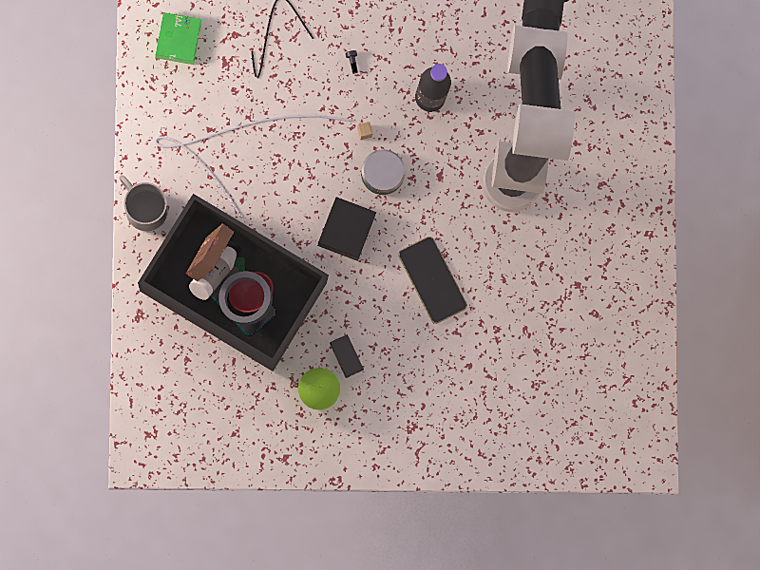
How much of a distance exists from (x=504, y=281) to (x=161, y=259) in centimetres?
66.5

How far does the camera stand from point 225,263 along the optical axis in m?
5.211

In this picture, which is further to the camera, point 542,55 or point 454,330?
point 454,330

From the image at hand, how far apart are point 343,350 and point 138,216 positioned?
0.474 m

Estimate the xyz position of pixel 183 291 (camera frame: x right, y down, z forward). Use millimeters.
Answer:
(-378, 12, 5287)

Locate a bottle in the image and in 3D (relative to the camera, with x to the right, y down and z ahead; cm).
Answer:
(217, 273), at (-30.8, -2.2, 519.4)

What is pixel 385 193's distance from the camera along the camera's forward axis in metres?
5.315

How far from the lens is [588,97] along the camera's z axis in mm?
5387

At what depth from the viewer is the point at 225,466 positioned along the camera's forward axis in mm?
5248

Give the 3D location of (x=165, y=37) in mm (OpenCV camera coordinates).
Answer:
(-416, -480, 5327)

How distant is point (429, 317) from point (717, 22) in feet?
4.060

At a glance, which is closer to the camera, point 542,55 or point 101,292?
point 542,55

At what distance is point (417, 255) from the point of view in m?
5.316

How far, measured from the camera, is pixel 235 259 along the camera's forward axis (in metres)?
5.239

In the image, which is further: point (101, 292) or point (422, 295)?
point (101, 292)

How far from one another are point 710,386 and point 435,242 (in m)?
0.971

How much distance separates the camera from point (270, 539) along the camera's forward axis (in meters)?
5.911

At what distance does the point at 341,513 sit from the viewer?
5927 mm
